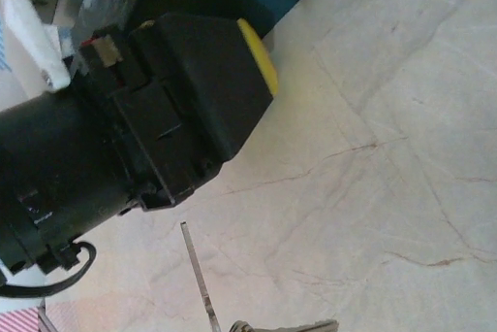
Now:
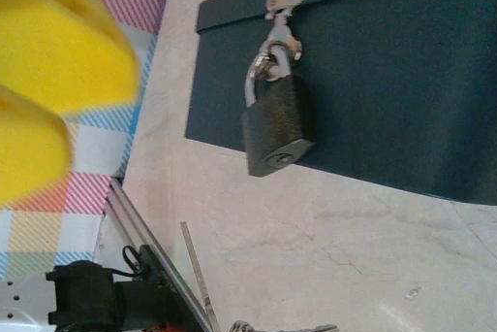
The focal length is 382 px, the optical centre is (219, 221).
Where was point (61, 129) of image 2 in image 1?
moved
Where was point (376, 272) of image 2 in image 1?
[191, 314]
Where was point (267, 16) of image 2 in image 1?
out of view
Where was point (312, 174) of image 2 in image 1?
[140, 248]
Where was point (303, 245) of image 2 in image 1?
[151, 311]
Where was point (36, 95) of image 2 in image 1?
out of view
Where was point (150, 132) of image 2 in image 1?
hidden
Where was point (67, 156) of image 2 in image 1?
moved
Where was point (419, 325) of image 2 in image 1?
out of view
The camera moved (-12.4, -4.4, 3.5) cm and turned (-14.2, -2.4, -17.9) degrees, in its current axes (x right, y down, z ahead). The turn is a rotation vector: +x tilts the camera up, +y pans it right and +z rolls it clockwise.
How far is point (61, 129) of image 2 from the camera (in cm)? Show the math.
Same point in image 1: it moved, so can't triangulate
Depth by eye ≈ 8.3 cm
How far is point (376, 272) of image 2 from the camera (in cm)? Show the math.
Same point in image 1: (191, 314)
Lens distortion: small
With the camera's turn undone = (191, 314) rotated by (14.2, 2.4, 17.9) degrees = (195, 209)
Shift in x = 195 - 376 = -181 px
Pixels from centre = 195 - 219 = -24 px
Depth = (focal length × move right - pixels from centre × move ahead) / shift = (382 × (-12.4) - (-24) × 3.5) / (-181) = (-4736.8 - (-84)) / (-181) = -4652.8 / (-181) = 25.7 cm
